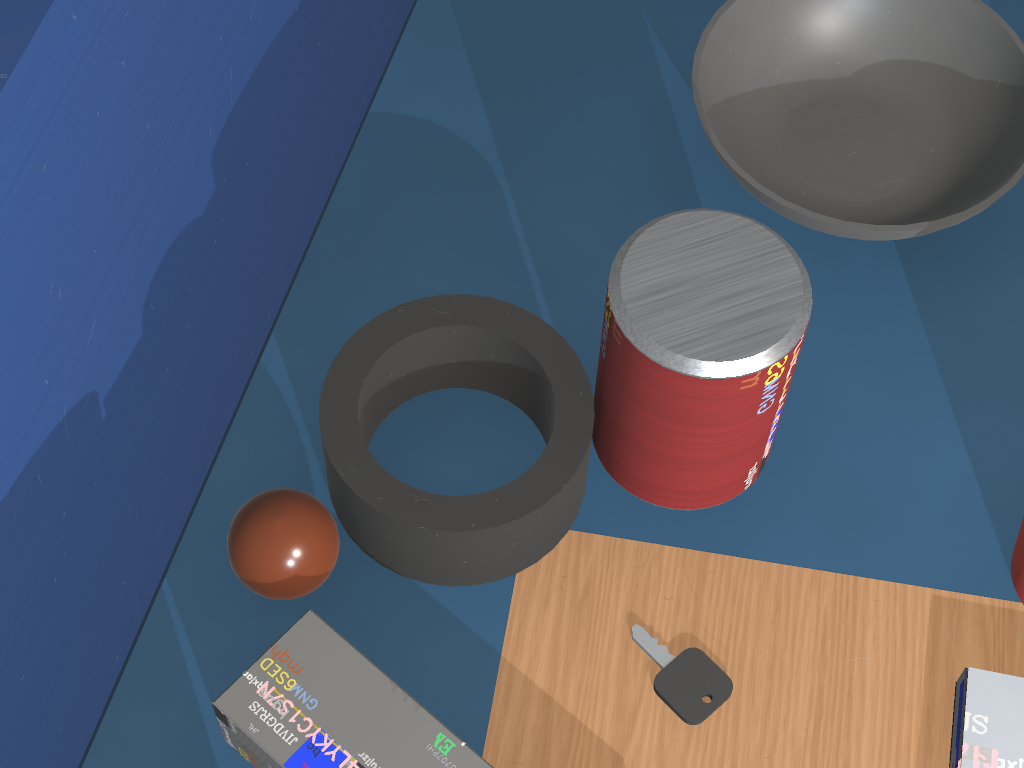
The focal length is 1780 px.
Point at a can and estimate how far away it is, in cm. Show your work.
Pixel: (697, 356)
Opposite edges: (601, 340), (791, 378)
Span in pixels = √((791 − 601)² + (378 − 340)²) = 194 px
Physical span ≈ 7.1 cm
Distance from the camera = focal length × physical span ÷ span in pixels = 1780 × 7.1 ÷ 194 = 65.1 cm
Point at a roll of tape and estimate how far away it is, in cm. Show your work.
Pixel: (439, 361)
Opposite edges: (456, 294), (456, 585)
Span in pixels = 585 − 294 = 291 px
Physical span ≈ 11.5 cm
Distance from the camera = focal length × physical span ÷ span in pixels = 1780 × 11.5 ÷ 291 = 70.3 cm
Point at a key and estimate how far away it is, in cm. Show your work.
Pixel: (685, 679)
Opposite edges: (633, 626), (716, 709)
Span in pixels = √((716 − 633)² + (709 − 626)²) = 117 px
Physical span ≈ 4.5 cm
Distance from the camera = focal length × physical span ÷ span in pixels = 1780 × 4.5 ÷ 117 = 68.5 cm
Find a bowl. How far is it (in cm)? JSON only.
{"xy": [864, 110], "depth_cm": 82.3}
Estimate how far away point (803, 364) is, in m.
0.76
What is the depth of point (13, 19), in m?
0.62
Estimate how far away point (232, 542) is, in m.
0.67
